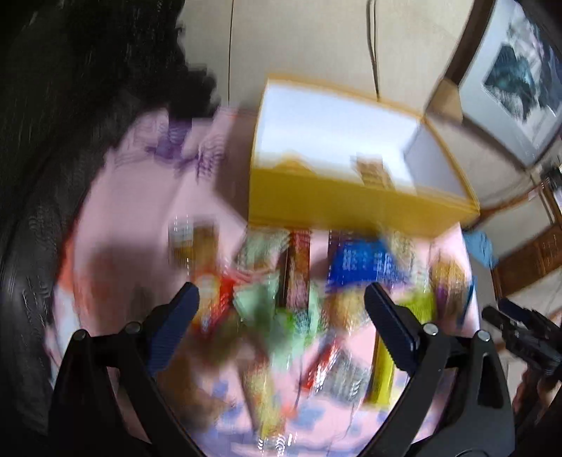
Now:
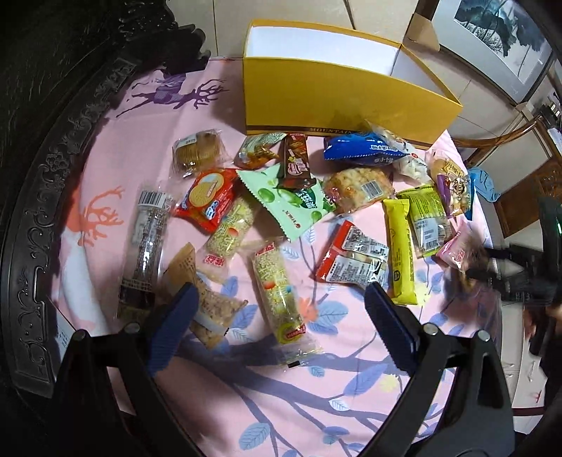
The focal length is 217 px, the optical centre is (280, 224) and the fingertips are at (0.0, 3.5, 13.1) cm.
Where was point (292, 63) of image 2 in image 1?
[302, 179]
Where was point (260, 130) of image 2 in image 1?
[263, 220]
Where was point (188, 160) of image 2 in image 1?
[184, 259]
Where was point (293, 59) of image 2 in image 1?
[304, 174]
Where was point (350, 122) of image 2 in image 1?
[358, 219]
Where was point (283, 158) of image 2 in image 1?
[283, 277]
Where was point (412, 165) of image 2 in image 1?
[415, 275]
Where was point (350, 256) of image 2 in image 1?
[334, 379]
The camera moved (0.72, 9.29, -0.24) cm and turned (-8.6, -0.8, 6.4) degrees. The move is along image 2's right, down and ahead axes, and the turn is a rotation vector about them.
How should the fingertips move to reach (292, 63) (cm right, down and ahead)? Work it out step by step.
In image 1: (302, 179)
Lens distortion: too large to triangulate
Depth ≈ 18.4 cm
Right of the camera ≈ 1.3 cm
Down from the camera ≈ -17.0 cm
From the fingertips = (right, down, depth) - fingertips = (1.3, -17.0, 18.4) - (0.0, 3.5, 13.1) = (1.3, -20.5, 5.3) cm
Between the fingers? no
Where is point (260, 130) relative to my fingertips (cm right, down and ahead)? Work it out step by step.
In image 1: (263, 220)
Lens distortion: too large to triangulate
Depth ≈ 27.9 cm
Right of the camera ≈ -2.8 cm
Down from the camera ≈ -12.9 cm
From the fingertips = (right, down, depth) - fingertips = (-2.8, -12.9, 27.9) - (0.0, 3.5, 13.1) = (-2.8, -16.4, 14.8) cm
Between the fingers? no
